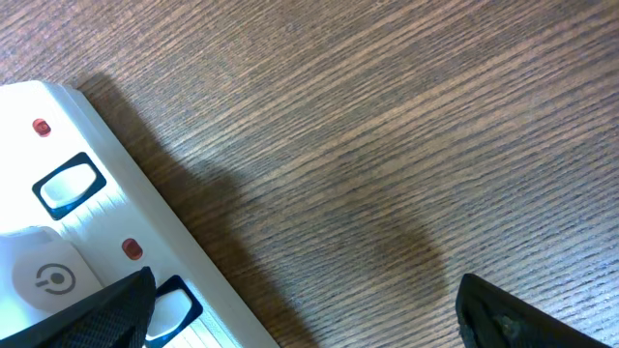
[request] How far back from the lens is the point at (219,316), in inches? Round it. Spell it out.
[reply] four inches
[request] How far back from the lens is the point at (442,109), in inches? Round it. Spell it out.
[reply] four inches
[request] How far back from the lens is the point at (383,103), in inches? Round it. Spell it out.
[reply] four inches
[request] How far back from the lens is the point at (215,230), in inches? Round it. Spell it out.
[reply] five inches
